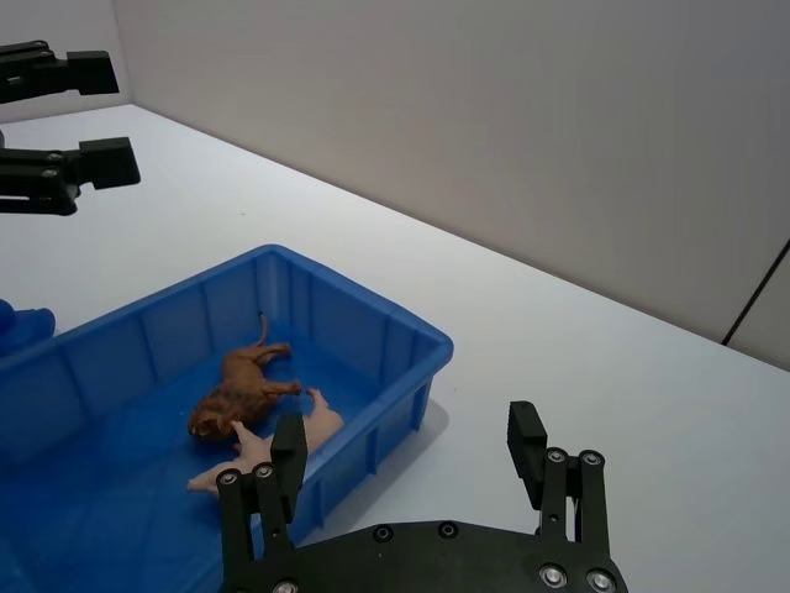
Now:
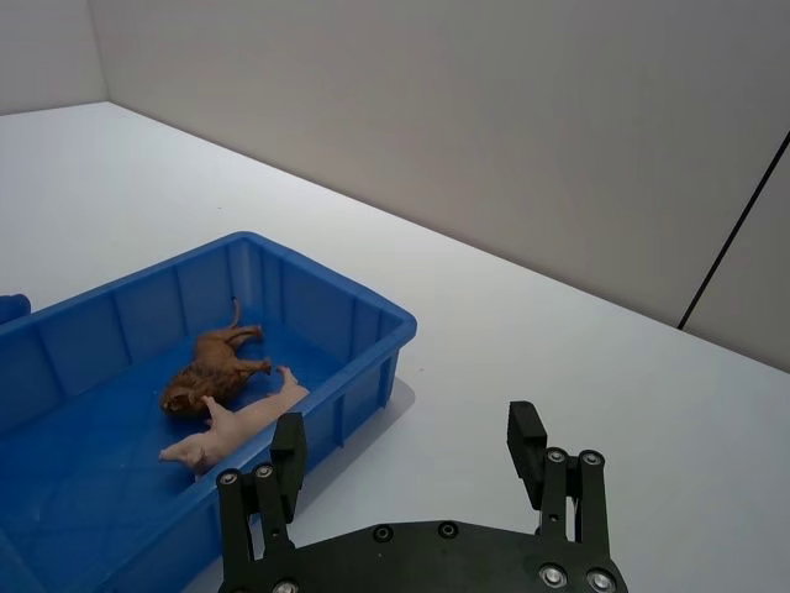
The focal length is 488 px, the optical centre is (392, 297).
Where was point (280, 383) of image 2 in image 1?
[311, 407]
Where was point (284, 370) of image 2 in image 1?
[314, 392]
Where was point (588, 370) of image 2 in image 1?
[628, 390]
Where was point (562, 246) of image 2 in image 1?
[597, 256]
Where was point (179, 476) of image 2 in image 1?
[207, 506]
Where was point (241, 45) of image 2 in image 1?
[264, 46]
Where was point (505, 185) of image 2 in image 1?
[538, 193]
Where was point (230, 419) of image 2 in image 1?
[259, 446]
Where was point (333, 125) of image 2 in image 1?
[359, 128]
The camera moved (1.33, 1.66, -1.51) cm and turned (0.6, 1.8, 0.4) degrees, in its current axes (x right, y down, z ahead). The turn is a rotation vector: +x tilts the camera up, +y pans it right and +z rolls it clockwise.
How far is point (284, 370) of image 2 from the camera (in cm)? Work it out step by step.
In image 1: (314, 392)
Lens distortion: small
With the camera's turn undone = (314, 392) rotated by (-0.6, -1.8, -0.4) degrees = (299, 398)
Disparity in y = 398 - 370 = 28 px
Pixels from centre = 398 - 297 = 101 px
Depth = (focal length * move down - pixels from centre * move ahead) / disparity = (488 * 1.66 - 101 * (-1.51)) / 28 = (810.08 - (-152.51)) / 28 = 962.59 / 28 = 34.4 cm
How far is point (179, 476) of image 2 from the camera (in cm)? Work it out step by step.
In image 1: (207, 506)
Lens distortion: small
With the camera's turn undone = (207, 506) rotated by (-0.6, -1.8, -0.4) degrees = (190, 516)
Disparity in y = 516 - 476 = 40 px
Pixels from centre = 516 - 297 = 219 px
Depth = (focal length * move down - pixels from centre * move ahead) / disparity = (488 * 1.66 - 219 * (-1.51)) / 40 = (810.08 - (-330.69)) / 40 = 1140.77 / 40 = 28.5 cm
